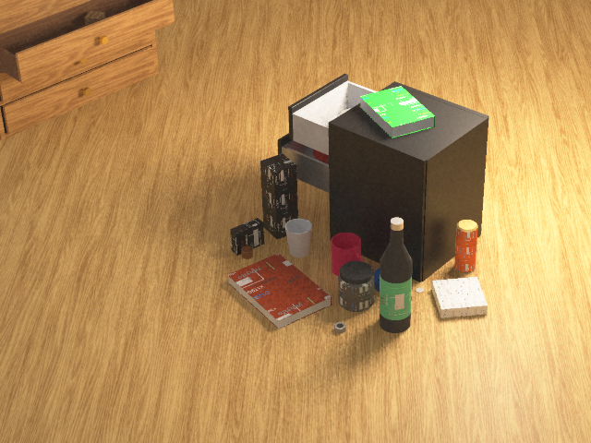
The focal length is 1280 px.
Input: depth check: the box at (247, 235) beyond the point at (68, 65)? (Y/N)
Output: N
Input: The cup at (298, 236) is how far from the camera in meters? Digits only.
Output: 3.29
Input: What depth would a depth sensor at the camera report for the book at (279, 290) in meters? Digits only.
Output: 3.19
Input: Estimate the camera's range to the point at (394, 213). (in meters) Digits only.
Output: 3.19
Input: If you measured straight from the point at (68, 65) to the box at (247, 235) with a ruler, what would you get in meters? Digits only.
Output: 0.96
